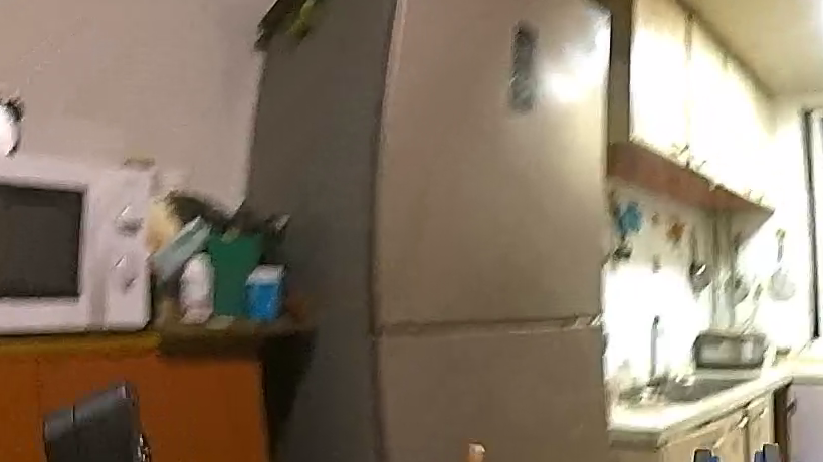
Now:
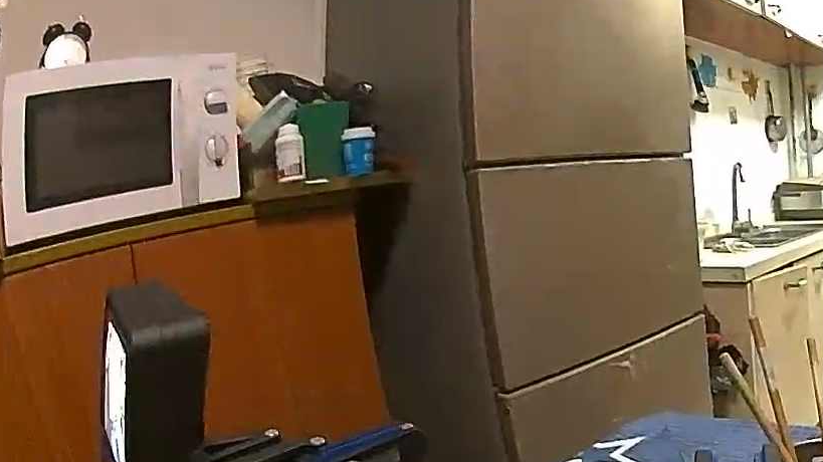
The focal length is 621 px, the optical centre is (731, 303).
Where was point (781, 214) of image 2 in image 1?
[700, 365]
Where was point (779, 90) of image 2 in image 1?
[704, 237]
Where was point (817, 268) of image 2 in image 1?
[735, 425]
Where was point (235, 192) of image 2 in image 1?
[141, 320]
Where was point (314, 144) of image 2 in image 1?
[222, 280]
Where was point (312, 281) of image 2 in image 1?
[213, 423]
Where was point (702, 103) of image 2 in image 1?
[625, 252]
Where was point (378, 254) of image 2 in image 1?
[283, 397]
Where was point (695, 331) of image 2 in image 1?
out of view
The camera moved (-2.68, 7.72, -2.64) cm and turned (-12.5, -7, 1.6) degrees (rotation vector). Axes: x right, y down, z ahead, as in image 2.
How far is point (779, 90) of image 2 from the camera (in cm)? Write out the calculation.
Match in image 1: (704, 237)
Lens distortion: too large to triangulate
Estimated depth ≈ 331.1 cm
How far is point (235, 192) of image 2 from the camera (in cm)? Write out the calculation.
Match in image 1: (141, 320)
Lens distortion: too large to triangulate
Estimated depth ≈ 73.0 cm
